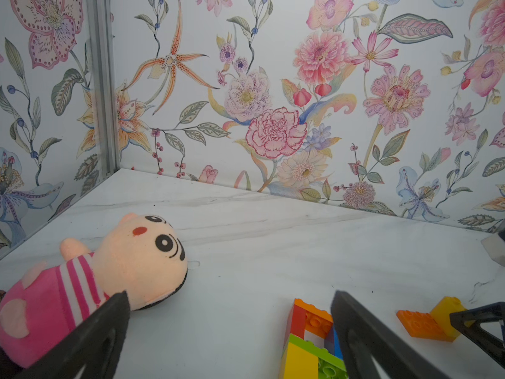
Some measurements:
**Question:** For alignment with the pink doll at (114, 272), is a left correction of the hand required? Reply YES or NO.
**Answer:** YES.

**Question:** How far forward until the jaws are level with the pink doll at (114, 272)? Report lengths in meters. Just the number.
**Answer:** 0.09

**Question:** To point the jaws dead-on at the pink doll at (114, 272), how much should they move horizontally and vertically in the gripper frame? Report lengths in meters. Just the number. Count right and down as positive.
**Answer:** [-0.12, 0.09]

